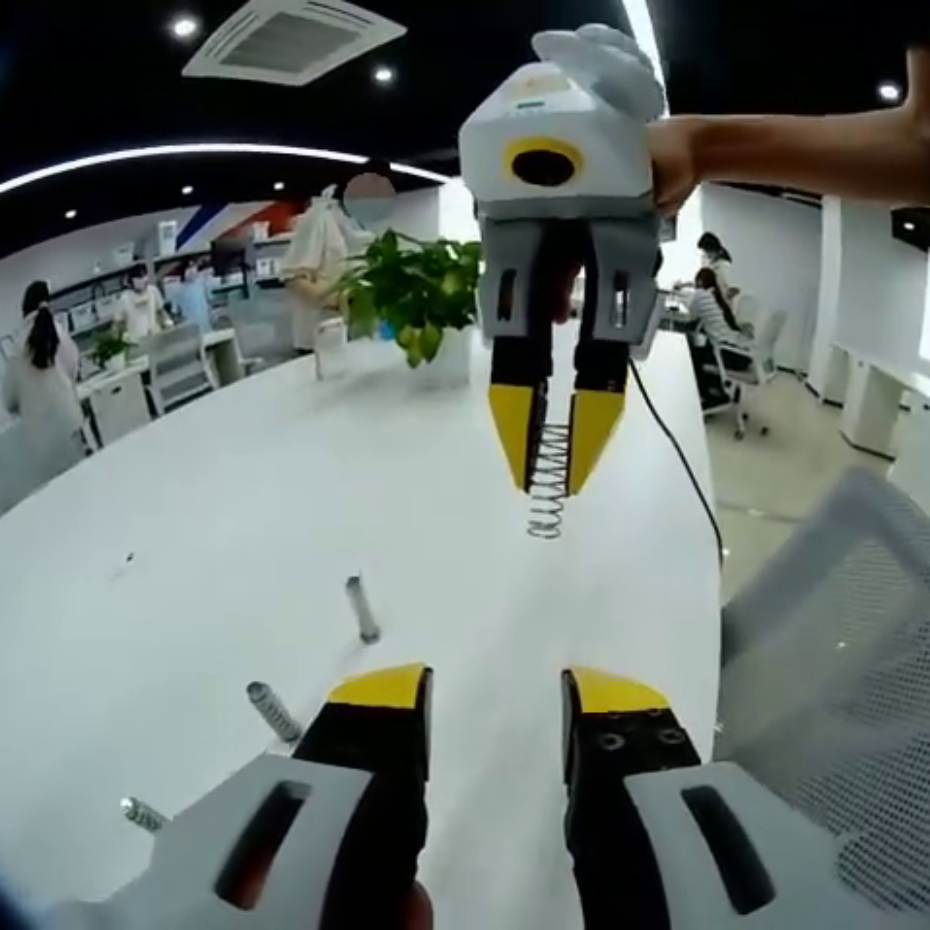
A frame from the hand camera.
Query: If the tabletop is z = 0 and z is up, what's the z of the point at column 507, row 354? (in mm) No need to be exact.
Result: 204 mm
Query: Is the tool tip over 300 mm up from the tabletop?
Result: no
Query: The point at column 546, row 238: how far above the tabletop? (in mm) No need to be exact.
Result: 257 mm
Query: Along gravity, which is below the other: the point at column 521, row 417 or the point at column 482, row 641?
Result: the point at column 482, row 641
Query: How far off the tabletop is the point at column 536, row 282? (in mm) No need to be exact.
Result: 236 mm
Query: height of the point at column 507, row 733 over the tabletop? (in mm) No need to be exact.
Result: 0 mm
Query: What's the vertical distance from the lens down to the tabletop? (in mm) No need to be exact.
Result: 243 mm
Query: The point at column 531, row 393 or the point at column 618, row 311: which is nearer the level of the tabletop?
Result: the point at column 531, row 393
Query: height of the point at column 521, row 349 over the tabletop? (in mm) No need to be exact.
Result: 206 mm
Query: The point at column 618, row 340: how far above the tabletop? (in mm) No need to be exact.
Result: 214 mm
